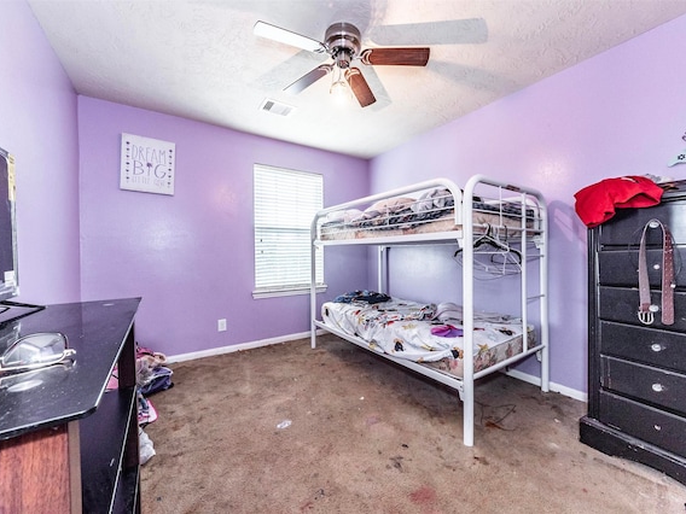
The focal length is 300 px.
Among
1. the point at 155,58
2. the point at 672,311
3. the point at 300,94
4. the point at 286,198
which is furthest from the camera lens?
the point at 286,198

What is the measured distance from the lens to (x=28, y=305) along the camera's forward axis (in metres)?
1.11

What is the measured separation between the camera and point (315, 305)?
3373 millimetres

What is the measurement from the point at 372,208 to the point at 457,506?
72.2 inches

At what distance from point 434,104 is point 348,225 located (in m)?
1.25

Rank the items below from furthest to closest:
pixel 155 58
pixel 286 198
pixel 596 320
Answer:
pixel 286 198 → pixel 155 58 → pixel 596 320

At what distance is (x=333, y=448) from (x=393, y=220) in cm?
147

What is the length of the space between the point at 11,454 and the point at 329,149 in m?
3.56

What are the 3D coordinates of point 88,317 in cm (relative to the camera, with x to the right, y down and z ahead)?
(-83, 20, 99)

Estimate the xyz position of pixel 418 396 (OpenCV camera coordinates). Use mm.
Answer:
(538, 989, 2095)

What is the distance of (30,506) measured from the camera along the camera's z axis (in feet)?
1.39

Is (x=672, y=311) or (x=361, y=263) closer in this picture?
(x=672, y=311)

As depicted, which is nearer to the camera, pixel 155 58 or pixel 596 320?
pixel 596 320

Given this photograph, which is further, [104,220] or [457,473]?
[104,220]

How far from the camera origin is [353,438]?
5.44 ft

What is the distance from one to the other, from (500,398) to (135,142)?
3.54 metres

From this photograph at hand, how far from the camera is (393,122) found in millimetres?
2851

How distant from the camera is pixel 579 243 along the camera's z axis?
2.02 metres

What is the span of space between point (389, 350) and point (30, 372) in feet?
6.11

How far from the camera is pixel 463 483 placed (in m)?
1.33

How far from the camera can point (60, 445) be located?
431 millimetres

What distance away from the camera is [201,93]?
2354mm

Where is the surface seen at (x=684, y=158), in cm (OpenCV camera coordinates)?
(187, -54, 158)
